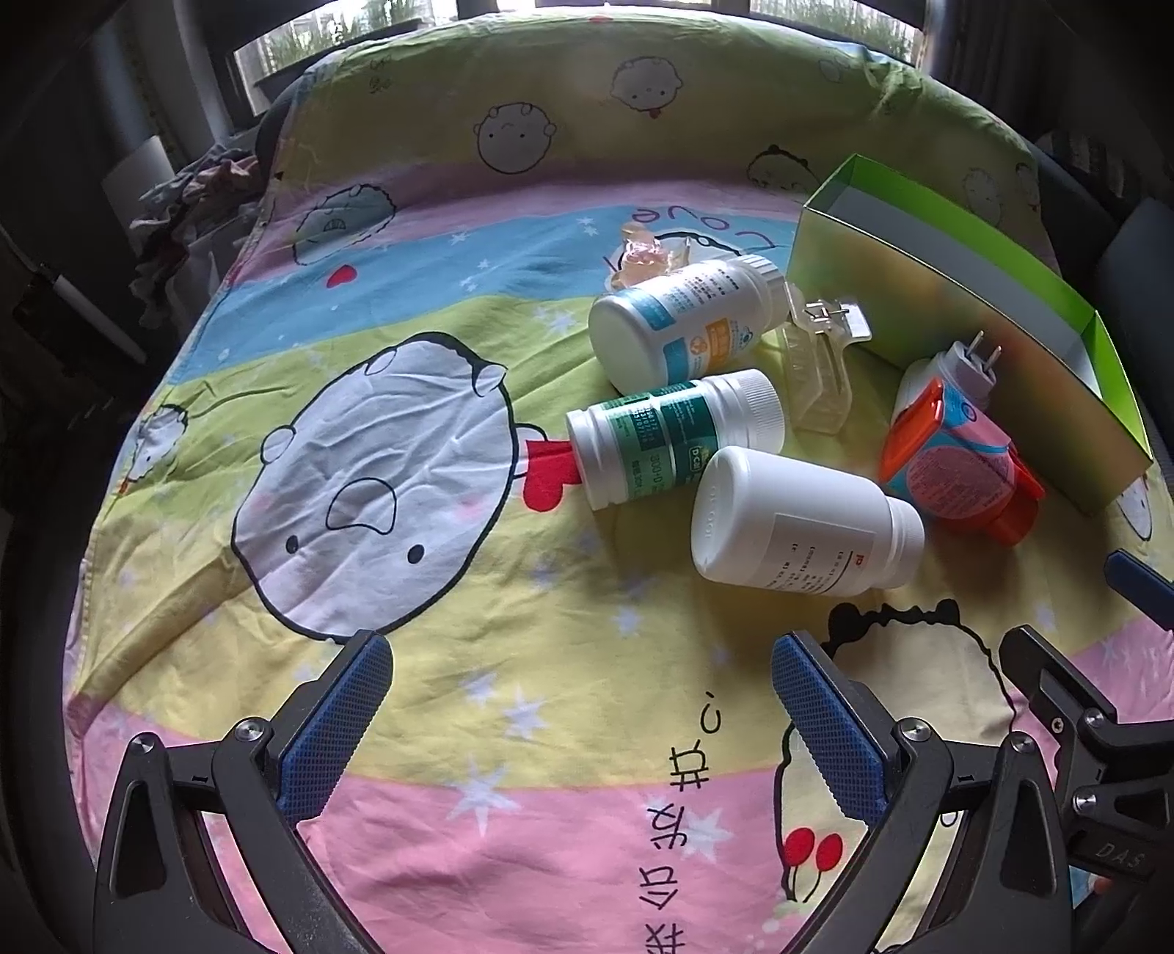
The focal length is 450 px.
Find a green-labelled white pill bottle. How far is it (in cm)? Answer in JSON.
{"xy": [650, 442], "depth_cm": 15.5}
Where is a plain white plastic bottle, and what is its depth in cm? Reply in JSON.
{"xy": [772, 521], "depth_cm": 12.3}
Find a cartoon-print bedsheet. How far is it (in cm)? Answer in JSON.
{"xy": [352, 452], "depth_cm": 19.5}
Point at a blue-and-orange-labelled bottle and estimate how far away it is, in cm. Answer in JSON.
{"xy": [947, 459], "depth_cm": 14.1}
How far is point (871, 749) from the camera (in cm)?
6.2
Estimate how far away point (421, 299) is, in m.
0.257
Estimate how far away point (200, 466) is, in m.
0.200
